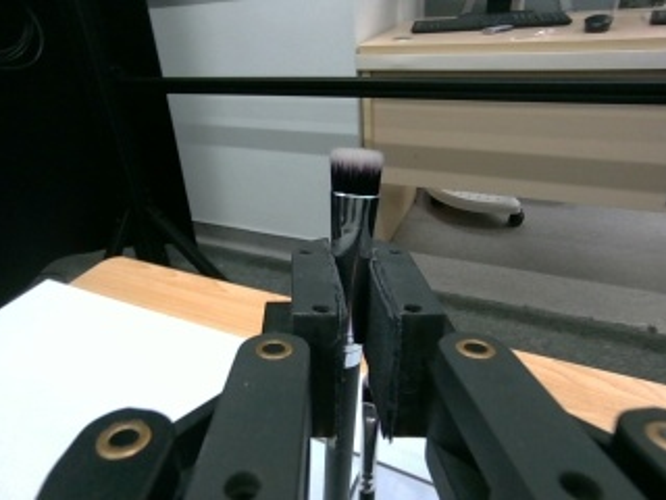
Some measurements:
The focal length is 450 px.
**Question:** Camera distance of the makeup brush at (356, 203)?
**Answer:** It's 4 inches away.

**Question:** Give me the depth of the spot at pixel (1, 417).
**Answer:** I'd say 14 inches.

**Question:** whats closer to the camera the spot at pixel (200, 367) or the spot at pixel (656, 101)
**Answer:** The spot at pixel (200, 367) is closer to the camera.

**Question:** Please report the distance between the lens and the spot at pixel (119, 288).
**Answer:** 22 inches or so.

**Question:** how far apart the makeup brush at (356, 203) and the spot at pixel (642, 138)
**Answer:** They're about 51 inches apart.

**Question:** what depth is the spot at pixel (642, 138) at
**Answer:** I'd say 45 inches.

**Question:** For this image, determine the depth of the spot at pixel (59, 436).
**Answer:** 14 inches, roughly.

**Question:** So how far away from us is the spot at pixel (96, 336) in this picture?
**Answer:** I'd say 18 inches.

